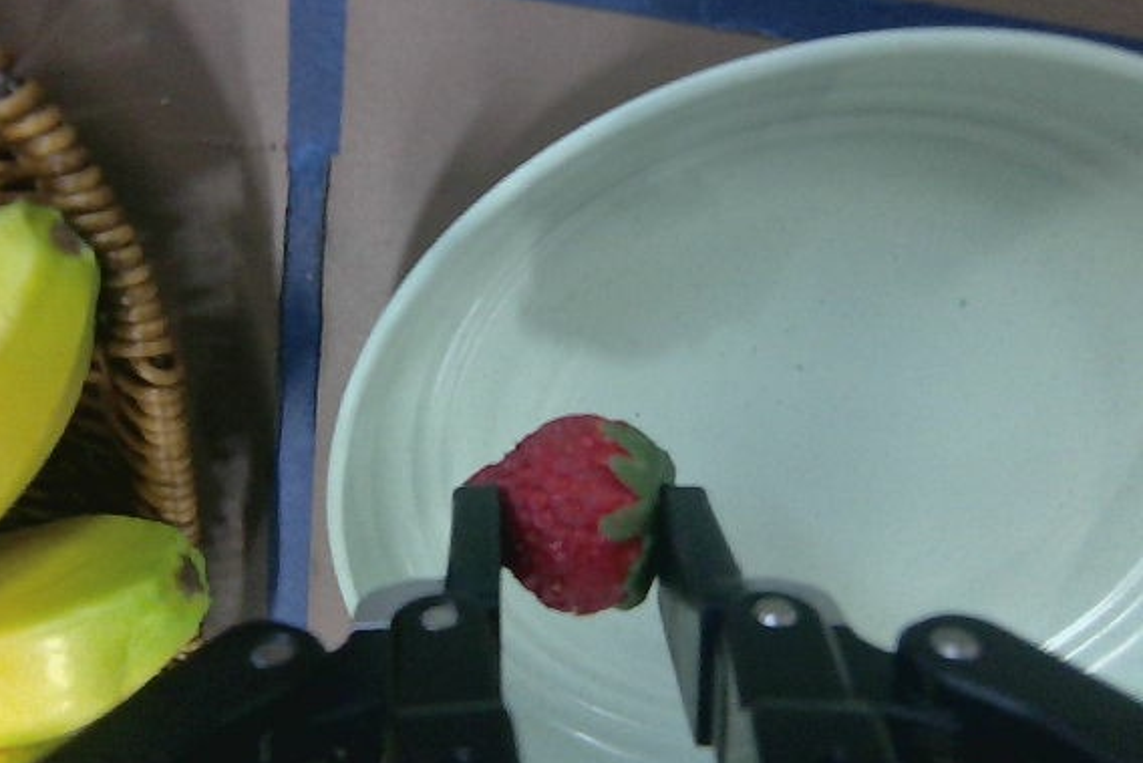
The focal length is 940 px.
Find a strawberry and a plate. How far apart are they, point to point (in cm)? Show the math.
Strawberry: pixel (582, 482), depth ≈ 14.1 cm
Plate: pixel (842, 264), depth ≈ 16.9 cm
Offset in the image plane ≈ 5.9 cm
Depth offset = 16.9 - 14.1 = 2.8 cm
Distance = sqrt(offset in the image plane^2 + depth offset^2) = sqrt(5.9^2 + 2.8^2) = 6.5 cm
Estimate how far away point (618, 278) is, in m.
0.168
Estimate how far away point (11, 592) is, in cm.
15.4
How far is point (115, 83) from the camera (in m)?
0.168
